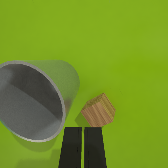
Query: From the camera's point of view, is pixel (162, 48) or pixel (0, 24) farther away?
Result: pixel (0, 24)
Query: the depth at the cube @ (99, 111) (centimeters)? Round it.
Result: 18 cm
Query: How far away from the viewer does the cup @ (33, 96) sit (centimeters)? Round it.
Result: 21 cm
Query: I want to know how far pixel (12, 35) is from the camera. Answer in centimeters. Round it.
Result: 22 cm
